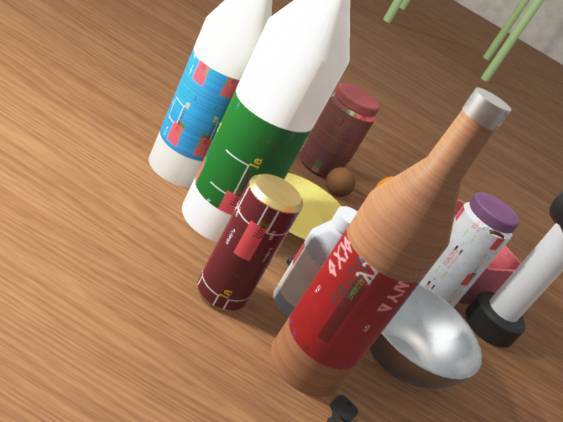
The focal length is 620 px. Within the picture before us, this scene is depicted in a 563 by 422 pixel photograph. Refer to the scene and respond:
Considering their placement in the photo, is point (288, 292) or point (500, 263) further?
point (500, 263)

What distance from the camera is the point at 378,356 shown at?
0.608 m

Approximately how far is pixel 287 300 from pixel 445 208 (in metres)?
0.221

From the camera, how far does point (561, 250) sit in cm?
70.3

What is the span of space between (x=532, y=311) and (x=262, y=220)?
0.534 meters

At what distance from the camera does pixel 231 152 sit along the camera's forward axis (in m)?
0.628

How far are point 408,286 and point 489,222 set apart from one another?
0.806 ft

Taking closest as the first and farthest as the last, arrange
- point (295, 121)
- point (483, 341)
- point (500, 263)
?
point (295, 121) → point (483, 341) → point (500, 263)

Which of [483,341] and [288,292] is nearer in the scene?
[288,292]

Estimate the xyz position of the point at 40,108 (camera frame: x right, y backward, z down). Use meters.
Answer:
(-0.281, -0.732, -0.120)

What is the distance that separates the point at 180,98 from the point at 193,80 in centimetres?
2.9

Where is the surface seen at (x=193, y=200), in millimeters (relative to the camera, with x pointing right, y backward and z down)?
(-96, -677, -12)

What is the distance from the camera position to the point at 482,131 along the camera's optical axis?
44.2cm

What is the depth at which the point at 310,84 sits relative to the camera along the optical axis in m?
0.581

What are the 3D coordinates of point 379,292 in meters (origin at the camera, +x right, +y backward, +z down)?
(0.079, -0.495, 0.065)

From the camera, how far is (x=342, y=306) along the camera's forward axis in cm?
51.0

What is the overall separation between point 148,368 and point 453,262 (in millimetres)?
389

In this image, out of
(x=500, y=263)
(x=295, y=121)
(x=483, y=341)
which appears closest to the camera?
(x=295, y=121)

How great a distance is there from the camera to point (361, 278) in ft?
1.622

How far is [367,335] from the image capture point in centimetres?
52.4

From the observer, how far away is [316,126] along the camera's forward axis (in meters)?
0.901

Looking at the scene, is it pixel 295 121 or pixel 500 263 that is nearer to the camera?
pixel 295 121

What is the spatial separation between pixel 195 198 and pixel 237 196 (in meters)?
0.054
